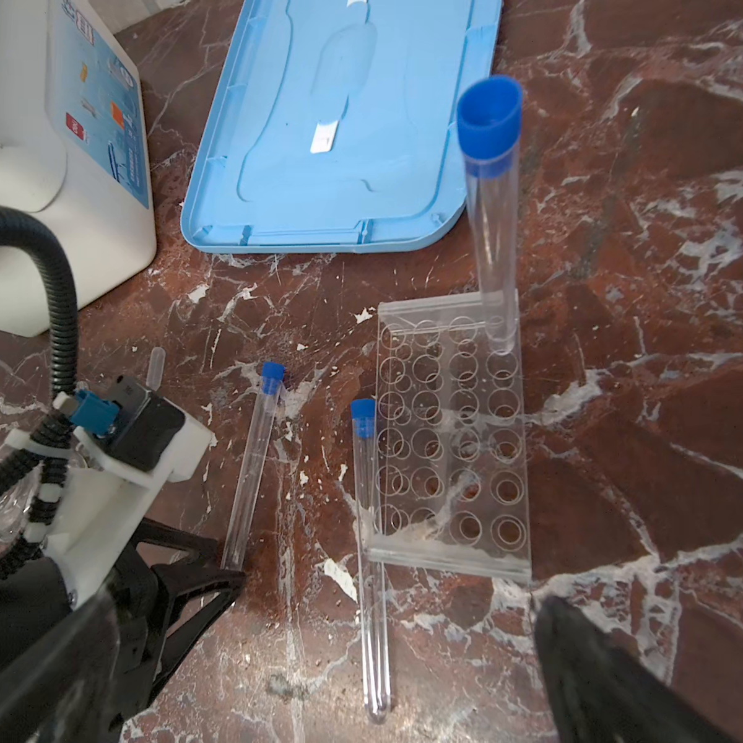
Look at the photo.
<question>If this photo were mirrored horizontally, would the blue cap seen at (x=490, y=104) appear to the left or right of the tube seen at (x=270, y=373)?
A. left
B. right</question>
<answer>A</answer>
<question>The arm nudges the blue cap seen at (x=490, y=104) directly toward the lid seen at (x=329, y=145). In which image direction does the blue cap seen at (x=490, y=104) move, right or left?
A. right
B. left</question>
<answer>B</answer>
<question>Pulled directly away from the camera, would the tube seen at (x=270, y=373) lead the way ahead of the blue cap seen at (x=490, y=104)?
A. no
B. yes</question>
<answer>B</answer>
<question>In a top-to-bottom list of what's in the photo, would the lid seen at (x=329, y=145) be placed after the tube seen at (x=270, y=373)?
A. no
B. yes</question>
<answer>A</answer>
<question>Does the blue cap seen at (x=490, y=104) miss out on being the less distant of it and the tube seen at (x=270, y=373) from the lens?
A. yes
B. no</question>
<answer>B</answer>
